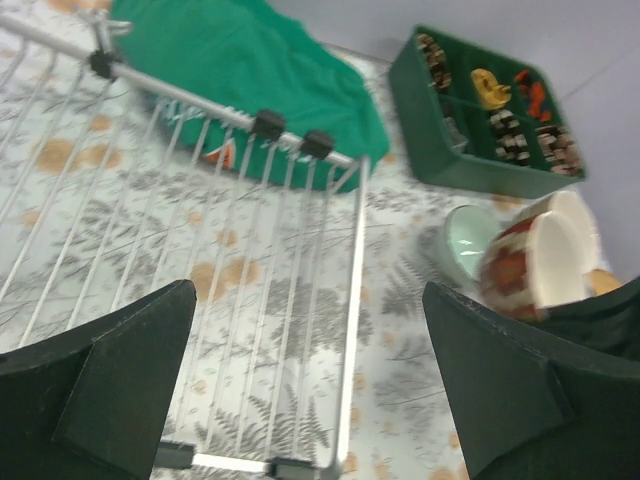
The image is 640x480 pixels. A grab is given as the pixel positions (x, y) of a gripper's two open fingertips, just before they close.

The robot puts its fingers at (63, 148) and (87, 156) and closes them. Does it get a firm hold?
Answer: Yes

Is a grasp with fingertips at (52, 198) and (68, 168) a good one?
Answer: No

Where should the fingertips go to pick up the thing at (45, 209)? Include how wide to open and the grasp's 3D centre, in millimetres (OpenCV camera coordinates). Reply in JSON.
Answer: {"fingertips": [[52, 161], [83, 172]], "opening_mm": 27, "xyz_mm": [-227, -72, 362]}

